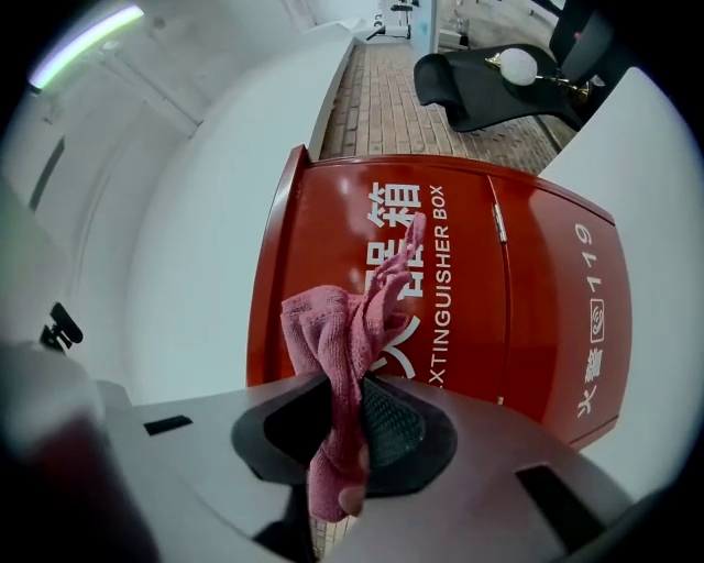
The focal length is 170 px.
As for the red fire extinguisher box at x=495, y=297 and the spot at pixel x=295, y=222, the farther away is the spot at pixel x=295, y=222.
Between the pink cloth at x=343, y=330 and the spot at pixel x=204, y=321, the distance is 62.1 cm.
Looking through the camera, the pink cloth at x=343, y=330 is about 9.8 cm away.
As for the spot at pixel x=339, y=199 and the spot at pixel x=241, y=174, the farther away is the spot at pixel x=241, y=174.
Judging by eye, the spot at pixel x=325, y=165 is 14.5 cm from the camera.
The image puts the spot at pixel x=486, y=196 at a depth of 11.4 cm.
Measured from the camera, the closer of the spot at pixel x=473, y=361 and the spot at pixel x=204, y=321 is the spot at pixel x=473, y=361.
